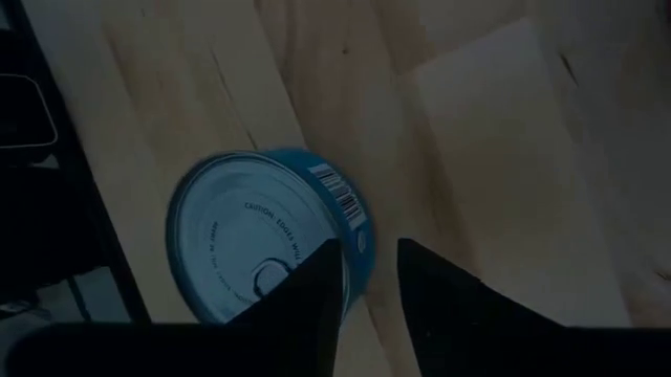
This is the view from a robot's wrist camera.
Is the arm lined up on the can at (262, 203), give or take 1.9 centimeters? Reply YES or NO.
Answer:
NO
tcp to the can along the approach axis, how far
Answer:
around 1.6 centimeters
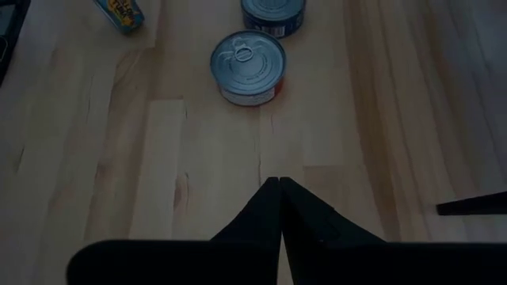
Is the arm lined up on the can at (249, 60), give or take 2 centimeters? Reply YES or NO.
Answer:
NO
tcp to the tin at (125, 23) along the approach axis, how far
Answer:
around 26.9 centimeters
